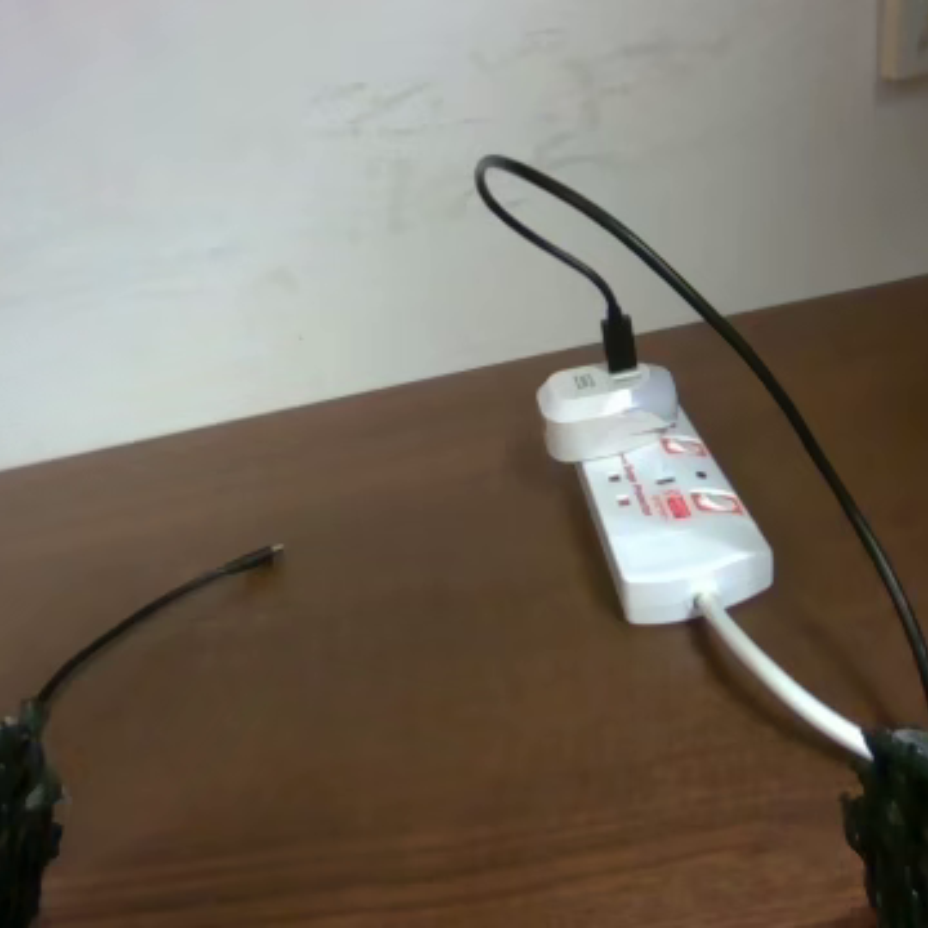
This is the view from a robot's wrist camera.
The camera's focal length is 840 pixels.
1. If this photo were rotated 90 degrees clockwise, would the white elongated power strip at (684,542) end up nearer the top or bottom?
bottom
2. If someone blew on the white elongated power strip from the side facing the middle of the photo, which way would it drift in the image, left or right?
right
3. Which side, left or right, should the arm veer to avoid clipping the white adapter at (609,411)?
left
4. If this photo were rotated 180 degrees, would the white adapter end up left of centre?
yes
